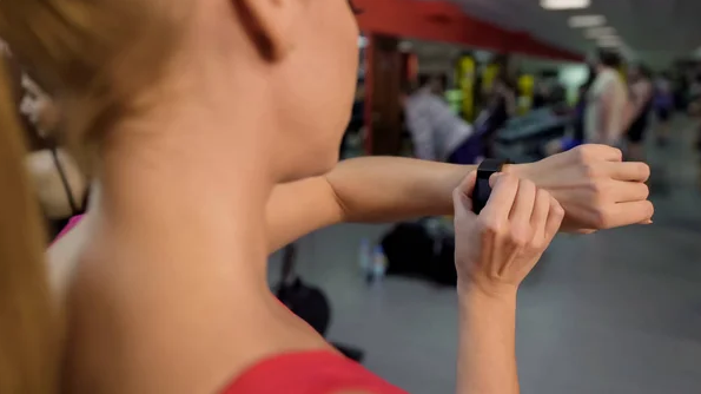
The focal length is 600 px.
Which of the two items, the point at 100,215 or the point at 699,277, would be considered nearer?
the point at 100,215

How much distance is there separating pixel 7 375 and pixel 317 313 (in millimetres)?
1967

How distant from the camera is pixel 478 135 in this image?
4.24 m

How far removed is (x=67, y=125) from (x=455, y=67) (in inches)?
461

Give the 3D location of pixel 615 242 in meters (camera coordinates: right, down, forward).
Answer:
(1.80, 0.31, 4.08)

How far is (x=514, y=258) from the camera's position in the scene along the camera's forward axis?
0.56 metres

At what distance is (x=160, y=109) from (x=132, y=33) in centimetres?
7

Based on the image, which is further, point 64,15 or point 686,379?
point 686,379

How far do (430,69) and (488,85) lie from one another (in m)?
1.83

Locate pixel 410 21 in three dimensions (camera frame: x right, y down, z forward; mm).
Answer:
(661, -1926, 6632)

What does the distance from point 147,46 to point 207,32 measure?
0.16ft

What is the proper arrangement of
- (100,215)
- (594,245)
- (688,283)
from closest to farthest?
(100,215)
(688,283)
(594,245)

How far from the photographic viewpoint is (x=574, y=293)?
3.11 metres

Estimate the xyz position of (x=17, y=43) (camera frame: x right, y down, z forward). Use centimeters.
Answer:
(-25, -11, 44)

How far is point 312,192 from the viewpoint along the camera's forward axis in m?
0.78

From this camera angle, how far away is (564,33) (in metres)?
12.8

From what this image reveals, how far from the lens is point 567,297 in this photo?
9.94ft

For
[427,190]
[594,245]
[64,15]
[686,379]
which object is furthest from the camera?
[594,245]

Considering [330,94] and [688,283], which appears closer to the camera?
[330,94]

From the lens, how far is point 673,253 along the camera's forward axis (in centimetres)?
384

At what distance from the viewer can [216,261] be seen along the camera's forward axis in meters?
0.48

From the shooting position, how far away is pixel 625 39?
15605 millimetres

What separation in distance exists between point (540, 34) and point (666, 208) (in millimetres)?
9027
